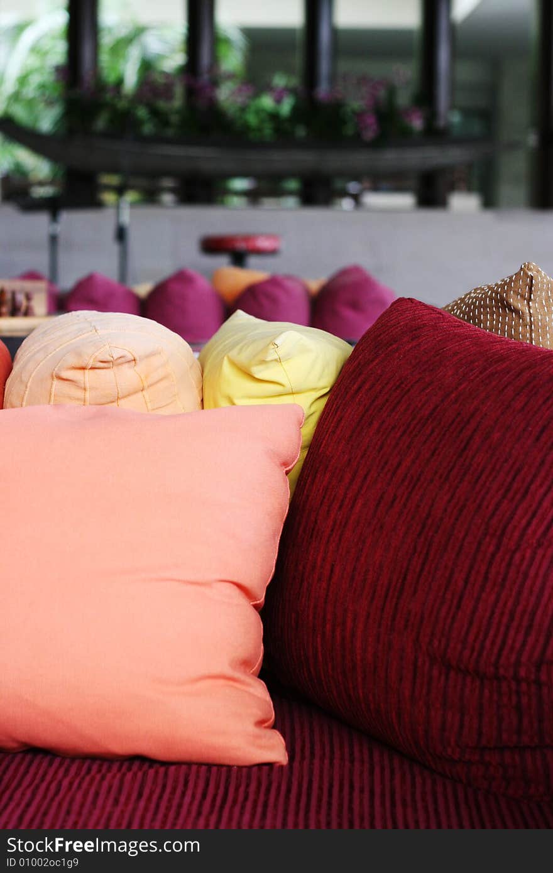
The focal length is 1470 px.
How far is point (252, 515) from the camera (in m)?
3.516
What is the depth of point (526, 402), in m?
3.435
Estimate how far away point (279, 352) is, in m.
3.723
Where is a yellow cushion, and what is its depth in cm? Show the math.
Location: (272, 368)
Edges: (202, 351), (333, 384)
Size in the image = sqrt((333 - 202)^2 + (384 - 351)^2) = 135 px
Physical size ≈ 34.5 cm
Depth = focal length * physical size / size in the image = 1470 * 34.5 / 135 = 375.7 cm
